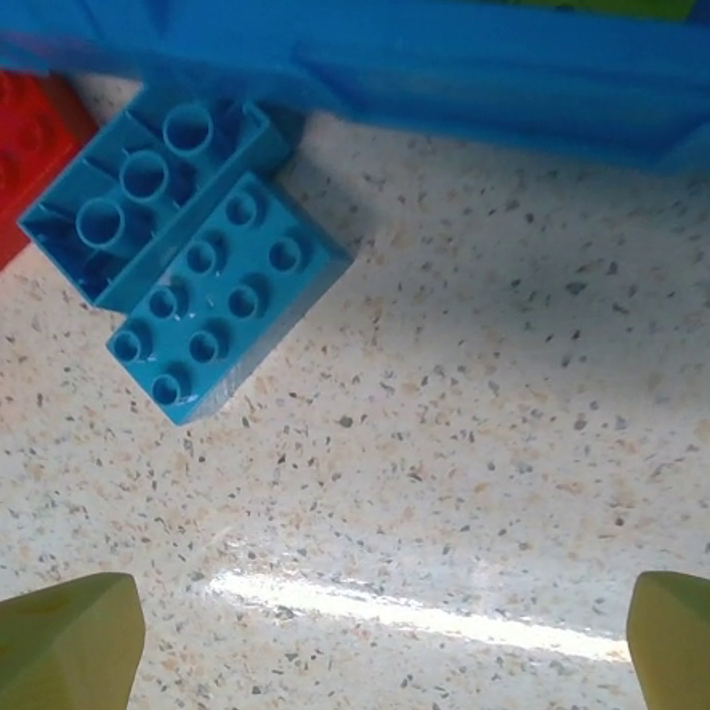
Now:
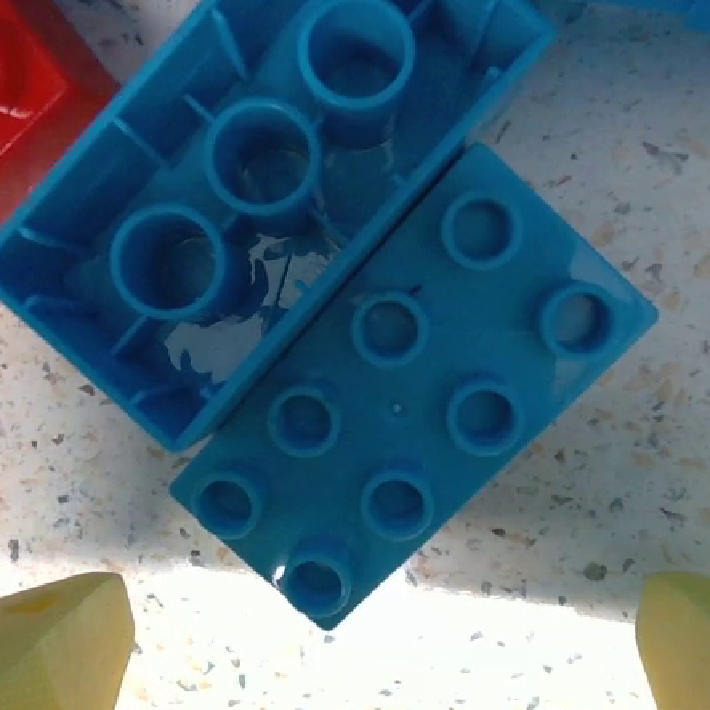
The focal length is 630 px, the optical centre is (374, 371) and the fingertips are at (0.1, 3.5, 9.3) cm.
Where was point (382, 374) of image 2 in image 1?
[196, 280]
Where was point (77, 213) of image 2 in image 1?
[68, 201]
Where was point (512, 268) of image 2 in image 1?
[256, 229]
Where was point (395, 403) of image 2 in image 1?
[203, 295]
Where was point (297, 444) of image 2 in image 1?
[158, 315]
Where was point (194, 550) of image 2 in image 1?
[133, 402]
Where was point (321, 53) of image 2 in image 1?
[172, 130]
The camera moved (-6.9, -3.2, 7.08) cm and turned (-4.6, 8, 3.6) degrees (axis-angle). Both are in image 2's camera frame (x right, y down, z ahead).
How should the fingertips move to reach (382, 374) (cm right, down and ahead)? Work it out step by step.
Same point in image 1: (196, 280)
Lens distortion: small
Corrected for the turn = (196, 280) rotated by (4.6, -8, -3.6) degrees = (85, 236)
Parallax in x = 85 - 382 = -297 px
Pixels from centre = 85 - 374 = -289 px
Depth = (focal length · move right - pixels from centre · move ahead) / parallax = (630 · (-6.9) - (-289) · 7.08) / (-297) = (-4347 - (-2046.12)) / (-297) = -2300.88 / (-297) = 7.7 cm
Right of the camera = (x - centre x) · depth / focal length = (382 - 374) · 7.7 / 630 = 0.1 cm
Down from the camera = (y - centre y) · depth / focal length = (374 - 371) · 7.7 / 630 = 0.0 cm
Offset = (right, down, depth) - fingertips = (0.1, 0.0, 7.7) - (0.1, 3.5, 9.3) = (0.0, -3.5, -1.6) cm
Would the fingertips close on that exact spot? no
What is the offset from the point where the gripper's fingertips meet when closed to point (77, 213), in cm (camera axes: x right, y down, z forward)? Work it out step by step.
Same point in image 1: (68, 201)
Lens distortion: small
Corrected for the turn = (68, 201) rotated by (4.6, -8, -3.6) degrees = (-73, 153)
Parallax in x = -73 - 77 = -150 px
Pixels from centre = -73 - 374 = -447 px
Depth = (focal length · move right - pixels from centre · move ahead) / parallax = (630 · (-6.9) - (-447) · 7.08) / (-150) = (-4347 - (-3164.76)) / (-150) = -1182.24 / (-150) = 7.9 cm
Right of the camera = (x - centre x) · depth / focal length = (77 - 374) · 7.9 / 630 = -3.7 cm
Down from the camera = (y - centre y) · depth / focal length = (213 - 371) · 7.9 / 630 = -2.0 cm
Offset = (right, down, depth) - fingertips = (-3.7, -2.0, 7.9) - (0.1, 3.5, 9.3) = (-3.8, -5.5, -1.4) cm
Would the fingertips close on that exact spot? no
